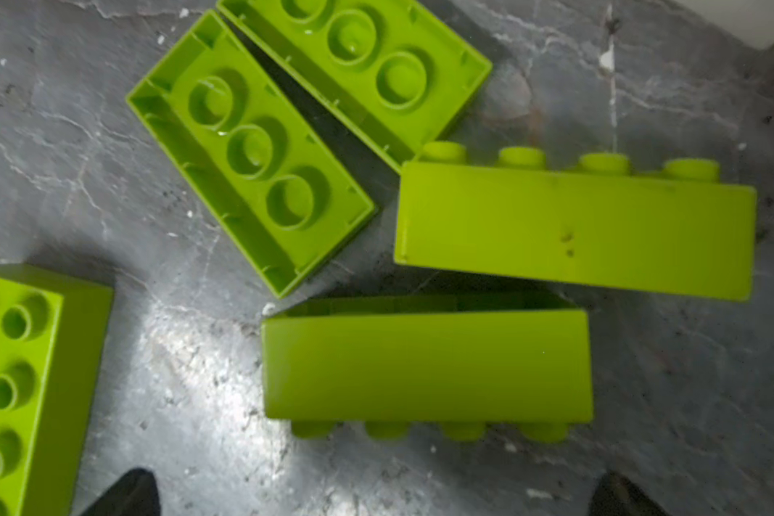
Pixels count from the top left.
**Question:** Which side edge of the image does the green bricks manage to be nearer to than the lone studs-up brick at (9, 413), left or right?
a: right
b: left
**Answer:** a

**Question:** If you scanned the image starting at its left edge, which would you reach last, the lone studs-up brick at (9, 413) or the green bricks?
a: the lone studs-up brick
b: the green bricks
**Answer:** b

